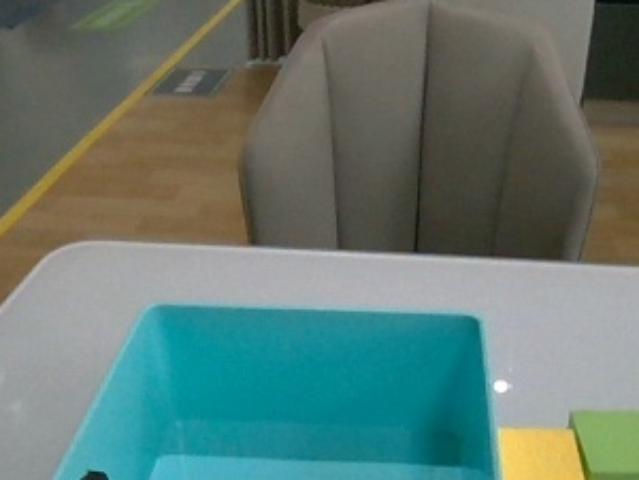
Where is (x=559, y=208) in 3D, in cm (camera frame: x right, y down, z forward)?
(27.3, -3.6, 96.3)

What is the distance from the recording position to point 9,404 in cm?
69.3

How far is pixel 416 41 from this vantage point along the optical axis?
1003mm

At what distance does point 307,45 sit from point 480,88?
0.203m

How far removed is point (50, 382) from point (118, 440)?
20.9cm

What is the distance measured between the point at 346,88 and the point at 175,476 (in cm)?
54.2

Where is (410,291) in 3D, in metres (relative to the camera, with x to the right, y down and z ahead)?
(0.099, 0.056, 0.921)

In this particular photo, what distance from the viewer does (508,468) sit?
19.81 inches

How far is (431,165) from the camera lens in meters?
1.007

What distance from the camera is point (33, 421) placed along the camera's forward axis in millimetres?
674

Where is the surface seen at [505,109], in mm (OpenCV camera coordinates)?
(214, -147, 983)

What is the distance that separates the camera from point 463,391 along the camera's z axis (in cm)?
58.1

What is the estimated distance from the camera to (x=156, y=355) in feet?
1.990

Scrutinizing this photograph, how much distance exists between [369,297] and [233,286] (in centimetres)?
14.5

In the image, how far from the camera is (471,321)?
1.916 ft

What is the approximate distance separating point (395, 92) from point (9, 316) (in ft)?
1.595

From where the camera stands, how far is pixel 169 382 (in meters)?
0.624
